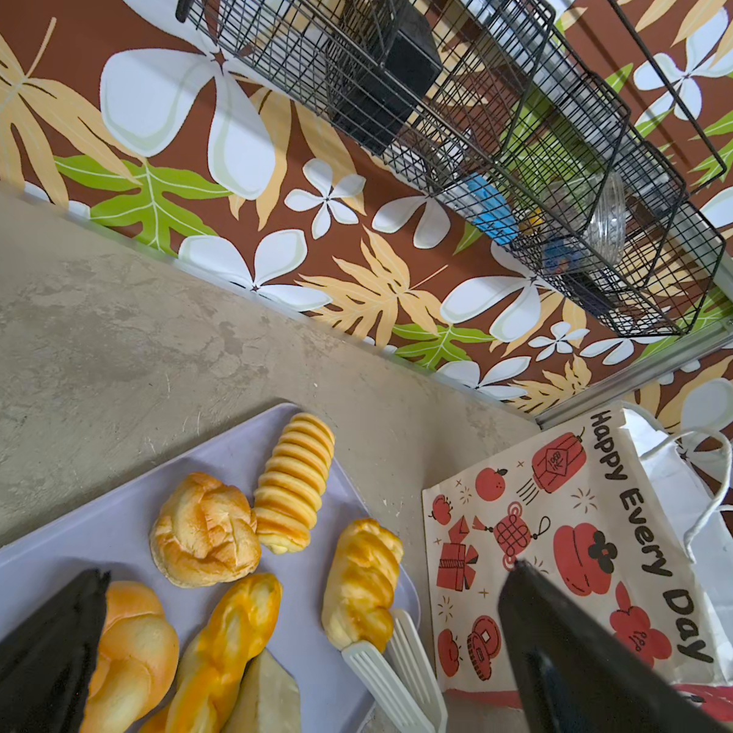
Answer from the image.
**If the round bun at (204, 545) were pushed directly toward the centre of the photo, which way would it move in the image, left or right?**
right

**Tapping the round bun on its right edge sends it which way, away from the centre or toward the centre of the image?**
away from the centre

